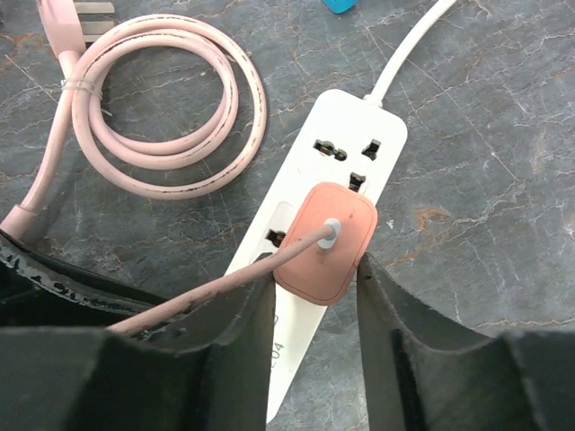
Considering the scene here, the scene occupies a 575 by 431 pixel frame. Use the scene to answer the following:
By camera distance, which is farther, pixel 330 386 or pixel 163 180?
pixel 163 180

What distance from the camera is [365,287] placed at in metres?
0.117

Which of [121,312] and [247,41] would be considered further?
[247,41]

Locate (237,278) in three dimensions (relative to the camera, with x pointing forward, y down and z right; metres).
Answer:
(0.115, 0.018, -0.014)

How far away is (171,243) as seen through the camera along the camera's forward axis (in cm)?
21.5

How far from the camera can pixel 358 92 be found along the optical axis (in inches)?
8.81

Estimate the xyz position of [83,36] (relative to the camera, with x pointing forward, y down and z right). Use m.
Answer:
(0.234, -0.103, -0.117)

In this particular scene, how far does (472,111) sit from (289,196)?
123 mm

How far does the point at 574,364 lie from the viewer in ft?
0.100

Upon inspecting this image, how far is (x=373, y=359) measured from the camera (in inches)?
3.96

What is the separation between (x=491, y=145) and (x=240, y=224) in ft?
0.489

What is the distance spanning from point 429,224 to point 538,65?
0.121 m

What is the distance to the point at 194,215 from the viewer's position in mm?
217

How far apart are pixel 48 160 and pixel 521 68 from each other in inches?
10.57

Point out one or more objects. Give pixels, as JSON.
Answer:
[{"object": "coiled pink cord", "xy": [243, 99]}, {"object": "thin pink USB cable", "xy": [212, 289]}]

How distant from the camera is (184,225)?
0.710ft

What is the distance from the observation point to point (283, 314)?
0.569 ft

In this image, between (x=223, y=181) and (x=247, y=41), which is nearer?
(x=223, y=181)
